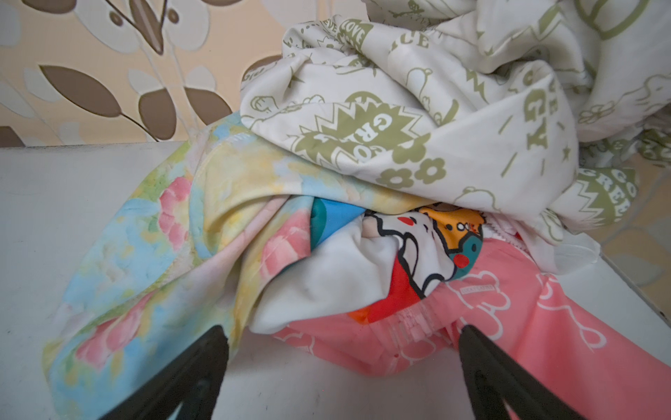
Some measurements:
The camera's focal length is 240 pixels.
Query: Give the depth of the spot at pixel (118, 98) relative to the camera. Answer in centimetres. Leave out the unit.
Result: 43.7
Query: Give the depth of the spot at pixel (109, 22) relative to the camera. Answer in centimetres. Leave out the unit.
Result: 37.2
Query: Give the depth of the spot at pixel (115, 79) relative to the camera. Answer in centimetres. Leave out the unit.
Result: 41.9
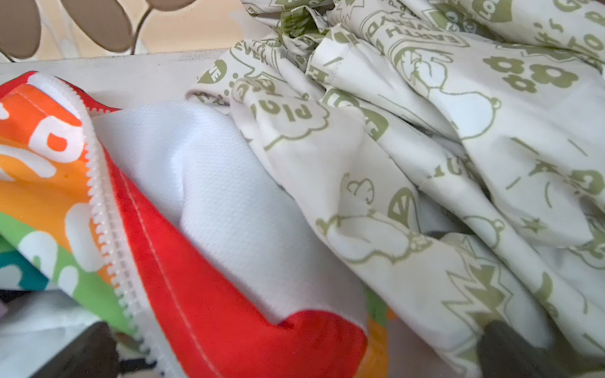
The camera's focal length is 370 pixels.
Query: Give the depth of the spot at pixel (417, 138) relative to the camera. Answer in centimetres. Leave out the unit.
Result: 17.0
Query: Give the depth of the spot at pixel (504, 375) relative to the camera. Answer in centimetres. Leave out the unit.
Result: 8.6
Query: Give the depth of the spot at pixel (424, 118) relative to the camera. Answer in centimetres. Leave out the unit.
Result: 17.5
